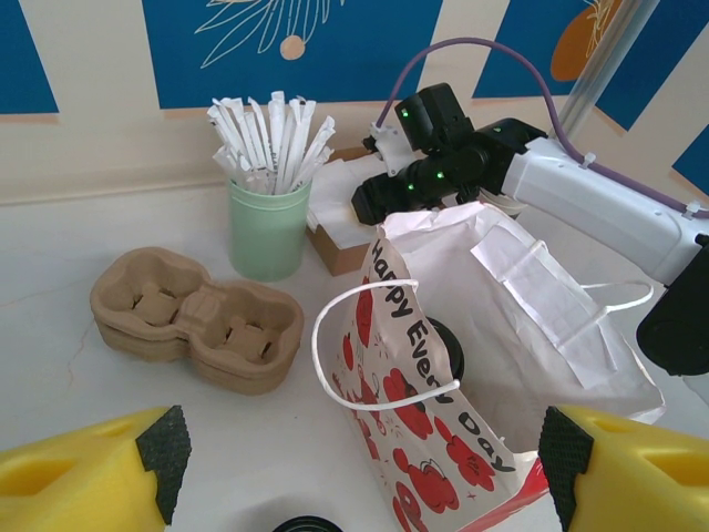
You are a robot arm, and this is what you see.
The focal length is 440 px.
Estimate how far pixel 595,324 lies from pixel 192,288 in the physical scene. Report lengths in cm. 40.1
What's the camera's distance to pixel 263,155, in cm? 54.9
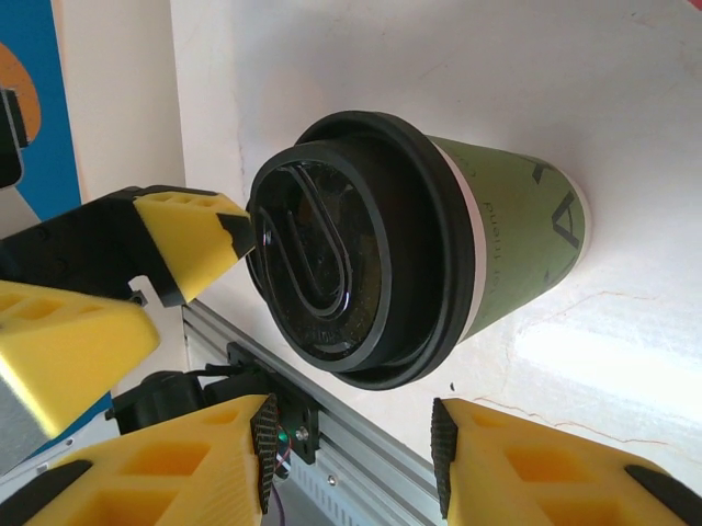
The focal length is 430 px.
Estimate how far pixel 672,338 lies from pixel 179,243 in the physical scene. Report lengths in cm. 21.5
What's the camera's distance to pixel 672,338, in cm? 16.8
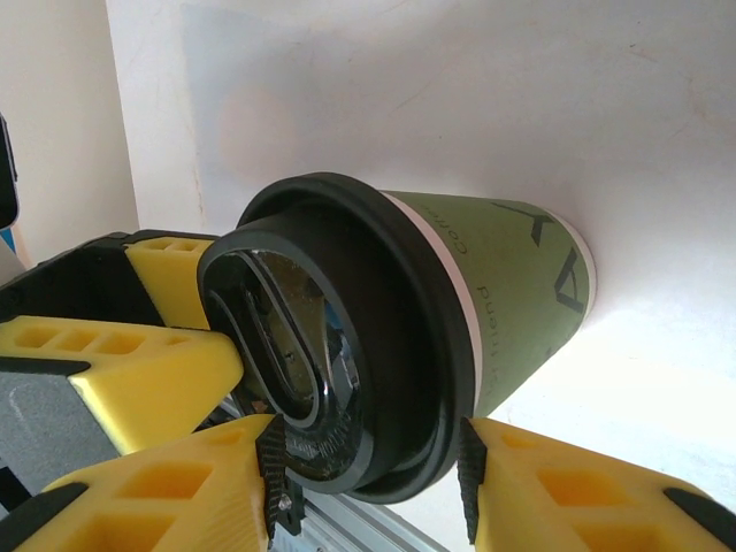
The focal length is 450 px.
Estimate how far pixel 17,209 lies from pixel 577,37 in the physical scene. Report lengths in cm. 21.3
What's the camera's distance to pixel 17,209, in cm? 16.3
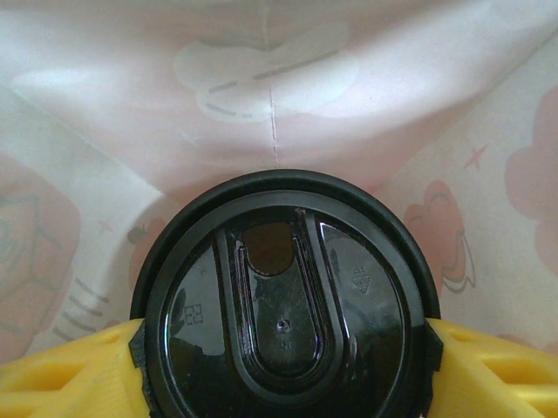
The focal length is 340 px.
Estimate how far pixel 539,354 lies from pixel 305,300 in the physical scene. Report lengths in cm. 5.0
What's the camera's distance to pixel 305,300, in cm? 8.6
